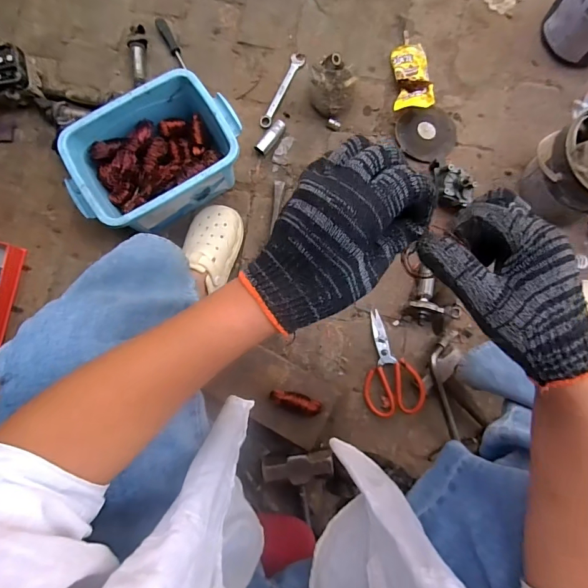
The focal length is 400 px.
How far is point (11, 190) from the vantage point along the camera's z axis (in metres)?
0.81

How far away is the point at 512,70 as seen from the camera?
822mm

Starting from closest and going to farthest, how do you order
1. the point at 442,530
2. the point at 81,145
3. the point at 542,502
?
the point at 542,502, the point at 442,530, the point at 81,145

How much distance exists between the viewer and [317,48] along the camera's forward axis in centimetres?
82.9

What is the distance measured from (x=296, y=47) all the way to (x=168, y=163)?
1.237ft

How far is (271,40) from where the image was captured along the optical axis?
33.00 inches

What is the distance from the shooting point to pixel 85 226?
0.80m

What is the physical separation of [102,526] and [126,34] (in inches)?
35.90

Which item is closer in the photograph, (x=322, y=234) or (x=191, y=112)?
(x=322, y=234)

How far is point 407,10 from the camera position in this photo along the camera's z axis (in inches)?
32.99

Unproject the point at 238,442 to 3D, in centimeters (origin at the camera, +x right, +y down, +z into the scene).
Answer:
(-6.1, 16.5, 44.3)

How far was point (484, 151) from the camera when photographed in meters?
0.81

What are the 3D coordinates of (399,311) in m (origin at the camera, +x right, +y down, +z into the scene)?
(0.206, 0.035, 0.782)

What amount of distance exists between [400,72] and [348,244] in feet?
2.42

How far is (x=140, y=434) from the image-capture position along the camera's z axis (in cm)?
27.8

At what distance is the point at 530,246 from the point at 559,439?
0.13 metres

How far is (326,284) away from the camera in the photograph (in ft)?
0.81

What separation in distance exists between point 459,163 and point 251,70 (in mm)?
473

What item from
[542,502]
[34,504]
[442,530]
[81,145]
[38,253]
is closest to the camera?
[34,504]

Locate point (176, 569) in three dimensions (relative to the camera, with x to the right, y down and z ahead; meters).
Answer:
(-0.069, 0.162, 0.235)

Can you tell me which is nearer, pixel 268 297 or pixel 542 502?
pixel 268 297

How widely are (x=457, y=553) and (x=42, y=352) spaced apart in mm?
409

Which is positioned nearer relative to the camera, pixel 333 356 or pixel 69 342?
pixel 69 342
